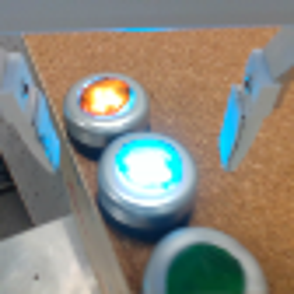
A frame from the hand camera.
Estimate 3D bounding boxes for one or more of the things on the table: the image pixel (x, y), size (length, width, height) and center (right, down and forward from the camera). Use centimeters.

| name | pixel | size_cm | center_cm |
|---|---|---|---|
| round silver push light | [145, 180] | [6.5, 6.0, 4.5] | [0.1, 2.8, 25.3] |

